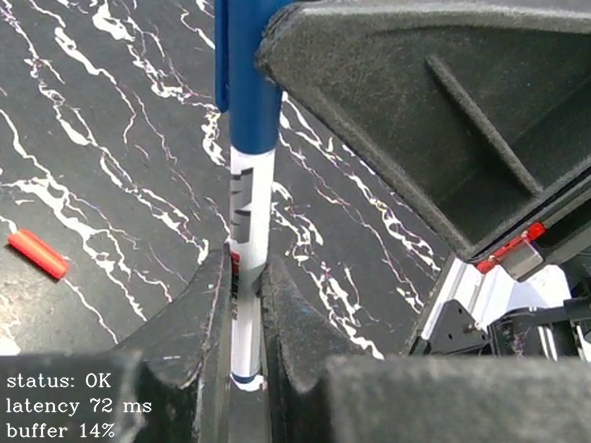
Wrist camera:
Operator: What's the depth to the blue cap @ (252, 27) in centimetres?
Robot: 9 cm
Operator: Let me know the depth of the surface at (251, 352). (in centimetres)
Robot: 15 cm
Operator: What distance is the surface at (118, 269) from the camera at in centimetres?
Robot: 37 cm
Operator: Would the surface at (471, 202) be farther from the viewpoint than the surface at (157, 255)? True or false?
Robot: false
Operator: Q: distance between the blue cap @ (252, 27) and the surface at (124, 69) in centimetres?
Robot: 39 cm
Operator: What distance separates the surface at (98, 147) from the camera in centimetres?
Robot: 40 cm
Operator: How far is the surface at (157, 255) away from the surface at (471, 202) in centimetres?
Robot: 30 cm
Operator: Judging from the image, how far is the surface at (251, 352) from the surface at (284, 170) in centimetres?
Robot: 37 cm
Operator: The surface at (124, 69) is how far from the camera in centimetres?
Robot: 44 cm
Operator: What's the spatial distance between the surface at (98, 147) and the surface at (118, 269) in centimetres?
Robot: 10 cm
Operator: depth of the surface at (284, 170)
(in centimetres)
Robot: 51 cm
